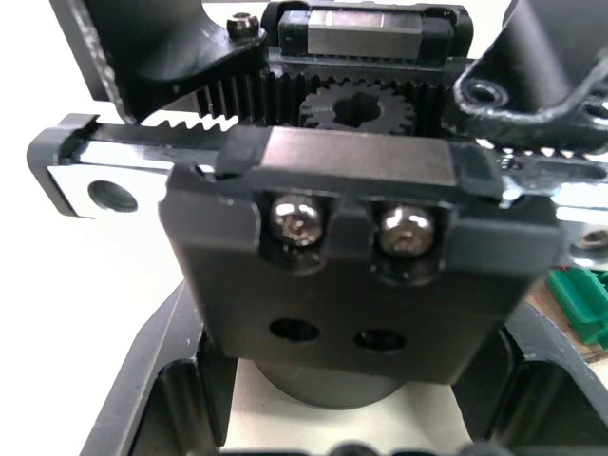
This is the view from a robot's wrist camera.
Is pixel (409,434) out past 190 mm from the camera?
no

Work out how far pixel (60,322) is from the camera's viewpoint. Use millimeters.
96 mm

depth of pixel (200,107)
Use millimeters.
62 mm

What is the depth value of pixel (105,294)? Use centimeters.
10 cm

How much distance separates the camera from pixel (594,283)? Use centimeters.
8 cm

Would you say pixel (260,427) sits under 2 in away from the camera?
no

